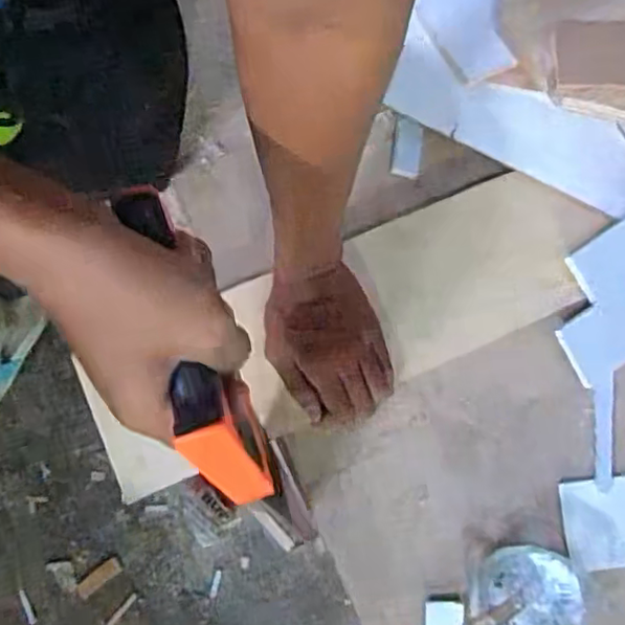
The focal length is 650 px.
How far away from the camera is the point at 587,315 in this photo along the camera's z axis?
54.5 cm

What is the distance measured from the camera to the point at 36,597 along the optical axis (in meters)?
1.183

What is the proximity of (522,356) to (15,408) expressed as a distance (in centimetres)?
105.0

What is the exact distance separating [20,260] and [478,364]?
406mm

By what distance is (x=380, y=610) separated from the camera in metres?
0.502

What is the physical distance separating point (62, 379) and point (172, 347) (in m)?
1.123

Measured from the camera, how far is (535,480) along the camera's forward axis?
534 millimetres

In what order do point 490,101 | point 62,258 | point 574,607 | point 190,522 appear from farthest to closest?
point 190,522 → point 490,101 → point 574,607 → point 62,258

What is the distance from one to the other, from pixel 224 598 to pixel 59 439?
441 mm

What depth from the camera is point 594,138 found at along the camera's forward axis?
22.80 inches

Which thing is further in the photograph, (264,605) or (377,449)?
(264,605)

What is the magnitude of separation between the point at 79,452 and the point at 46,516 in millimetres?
130

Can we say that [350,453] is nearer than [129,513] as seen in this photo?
Yes

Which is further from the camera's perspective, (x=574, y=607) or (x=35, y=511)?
(x=35, y=511)

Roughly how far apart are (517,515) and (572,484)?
53mm

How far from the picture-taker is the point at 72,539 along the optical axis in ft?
4.001

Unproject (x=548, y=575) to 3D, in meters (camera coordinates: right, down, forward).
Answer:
(0.186, 0.208, 0.512)

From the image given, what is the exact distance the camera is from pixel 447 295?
56.3 cm

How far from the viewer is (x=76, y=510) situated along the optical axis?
1233mm

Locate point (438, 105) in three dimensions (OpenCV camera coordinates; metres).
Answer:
(0.110, -0.181, 0.569)

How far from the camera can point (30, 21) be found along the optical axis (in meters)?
0.352

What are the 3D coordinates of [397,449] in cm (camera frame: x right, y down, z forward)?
(7.0, 11.4, 53.6)

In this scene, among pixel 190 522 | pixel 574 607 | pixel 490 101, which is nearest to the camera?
pixel 574 607
